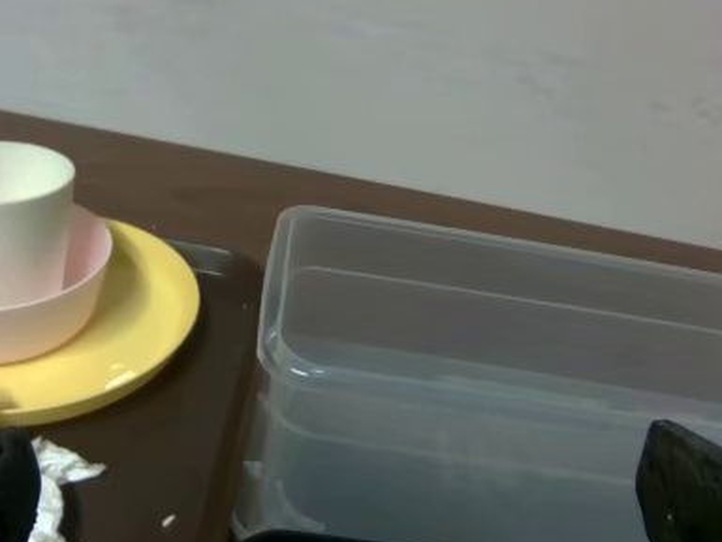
Which half of a mirrored copy of this photo contains the part of the bowl located at [6, 334], right or left?
Answer:
right
Suppose a robot must pull the yellow plate located at [57, 386], not push it, so it lines up with the image centre. Which side of the yellow plate located at [57, 386] should the gripper hold, right or left?
Answer:
right
